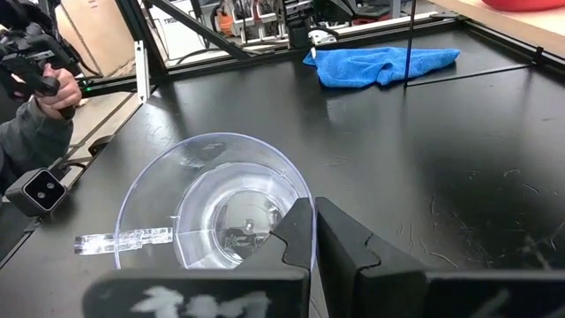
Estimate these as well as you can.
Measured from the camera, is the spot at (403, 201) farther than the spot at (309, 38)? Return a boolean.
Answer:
False
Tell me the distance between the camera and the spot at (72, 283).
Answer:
Approximately 28.8cm.
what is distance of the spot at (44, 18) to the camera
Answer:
Approximately 64.5cm.
